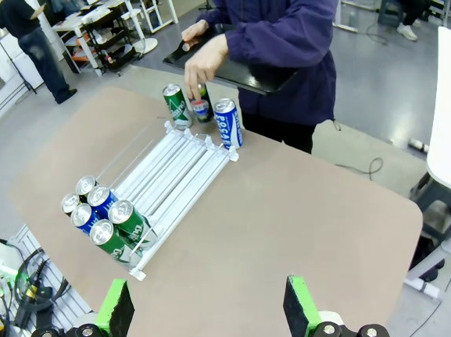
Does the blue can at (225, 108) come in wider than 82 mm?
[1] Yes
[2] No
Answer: [2]
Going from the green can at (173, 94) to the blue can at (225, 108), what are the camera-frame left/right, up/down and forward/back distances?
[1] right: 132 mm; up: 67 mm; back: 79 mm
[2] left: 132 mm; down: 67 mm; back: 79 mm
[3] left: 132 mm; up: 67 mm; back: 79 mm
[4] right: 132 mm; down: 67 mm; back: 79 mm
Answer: [4]
